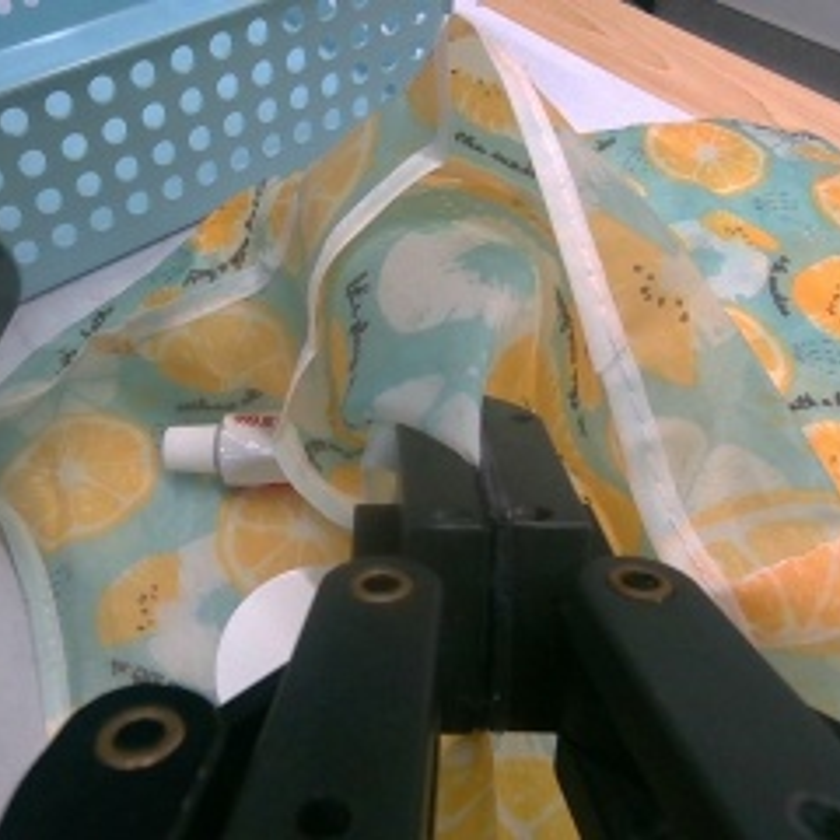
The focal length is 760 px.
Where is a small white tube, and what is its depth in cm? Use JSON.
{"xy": [225, 453], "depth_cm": 21.9}
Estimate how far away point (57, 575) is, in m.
0.215
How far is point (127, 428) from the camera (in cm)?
24.4
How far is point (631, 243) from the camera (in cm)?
13.9
